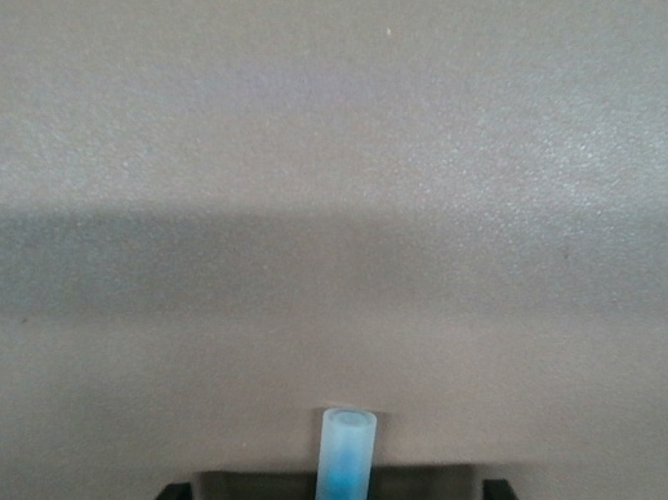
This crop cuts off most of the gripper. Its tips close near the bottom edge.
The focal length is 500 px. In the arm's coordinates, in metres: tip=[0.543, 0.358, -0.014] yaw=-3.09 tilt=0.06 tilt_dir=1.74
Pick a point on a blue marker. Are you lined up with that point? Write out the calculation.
Blue marker: at (347, 441)
Spot straight below the gripper: (338, 490)
Gap right in the picture ≈ 0.003 m
Gap up in the picture ≈ 0.024 m
Picture right, in the arm's axes = (cos(yaw), sin(yaw)) = (cos(-3.09), sin(-3.09)) = (-0.999, -0.052)
Picture up, in the arm's axes = (-sin(yaw), cos(yaw)) = (0.052, -0.999)
Move = gap right * picture right + gap up * picture up = 0.003 * (-0.999, -0.052) + 0.024 * (0.052, -0.999) = (-0.002, -0.024) m
Goal = tip + move = (0.543, 0.358) + (-0.002, -0.024) = (0.541, 0.334) m
Distance to move = sqrt((-0.002)^2 + (-0.024)^2) = 0.024 m
Lined up (within 0.02 m)? 0.024 >= 0.02, so no
